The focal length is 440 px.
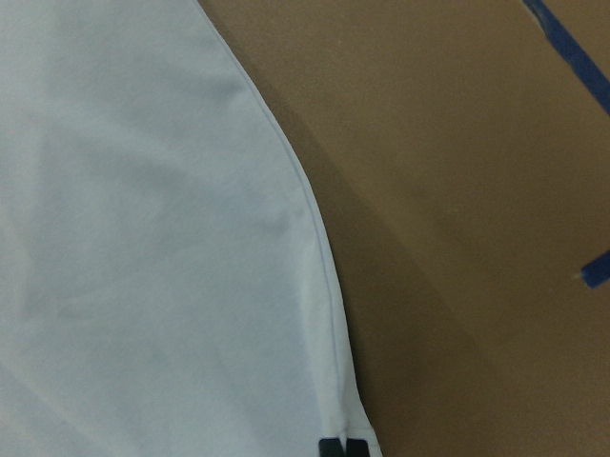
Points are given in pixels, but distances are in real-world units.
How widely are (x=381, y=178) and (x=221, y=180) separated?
3.16 inches

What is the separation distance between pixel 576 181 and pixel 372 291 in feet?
0.353

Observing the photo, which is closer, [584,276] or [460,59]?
[584,276]

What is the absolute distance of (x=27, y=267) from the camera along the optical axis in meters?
0.230

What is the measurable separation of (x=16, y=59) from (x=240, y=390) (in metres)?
0.221

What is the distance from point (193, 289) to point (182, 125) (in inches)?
3.38

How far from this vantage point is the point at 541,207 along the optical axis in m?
0.205

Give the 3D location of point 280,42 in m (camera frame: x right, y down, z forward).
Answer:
(-0.013, -0.097, 0.231)

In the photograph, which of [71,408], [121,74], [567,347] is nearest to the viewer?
[567,347]

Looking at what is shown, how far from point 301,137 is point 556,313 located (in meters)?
0.145

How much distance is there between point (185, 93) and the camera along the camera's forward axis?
0.763ft

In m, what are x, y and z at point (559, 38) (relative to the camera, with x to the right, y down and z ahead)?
(0.124, -0.092, 0.214)

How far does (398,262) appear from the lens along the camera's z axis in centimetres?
20.9

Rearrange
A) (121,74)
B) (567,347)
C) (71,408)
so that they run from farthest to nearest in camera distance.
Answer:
(121,74) > (71,408) > (567,347)

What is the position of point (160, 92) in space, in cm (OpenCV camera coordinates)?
(-7.7, -7.1, 23.4)

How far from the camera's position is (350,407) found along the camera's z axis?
0.605 feet

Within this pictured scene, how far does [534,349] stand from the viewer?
0.647 ft

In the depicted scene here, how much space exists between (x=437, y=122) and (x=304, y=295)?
0.349 ft

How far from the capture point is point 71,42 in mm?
245

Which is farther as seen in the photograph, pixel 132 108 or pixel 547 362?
pixel 132 108

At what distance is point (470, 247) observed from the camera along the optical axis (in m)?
0.206

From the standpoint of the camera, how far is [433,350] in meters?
0.202
